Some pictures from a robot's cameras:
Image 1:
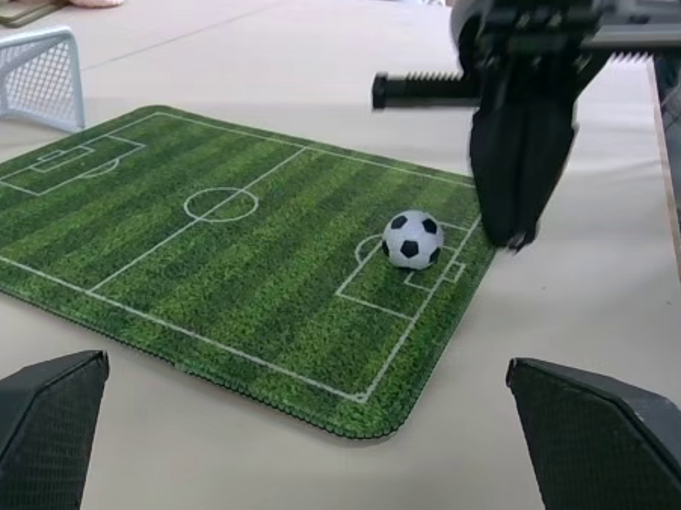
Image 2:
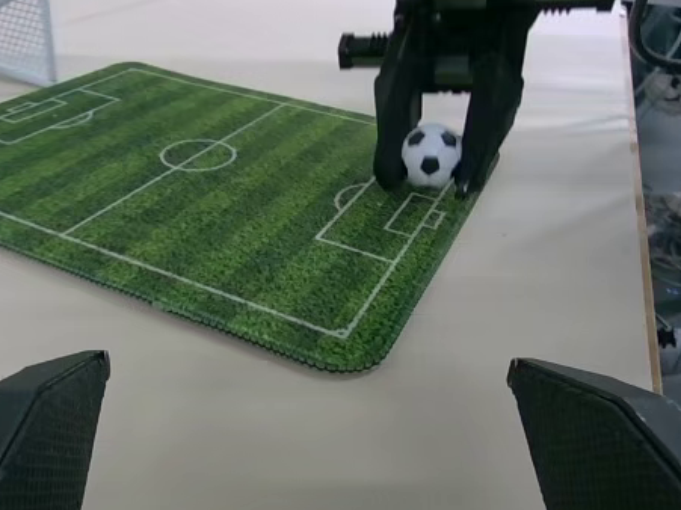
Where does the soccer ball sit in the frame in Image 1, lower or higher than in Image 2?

Lower.

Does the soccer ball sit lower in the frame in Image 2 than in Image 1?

No.

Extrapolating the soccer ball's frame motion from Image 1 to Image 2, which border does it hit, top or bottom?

Top.

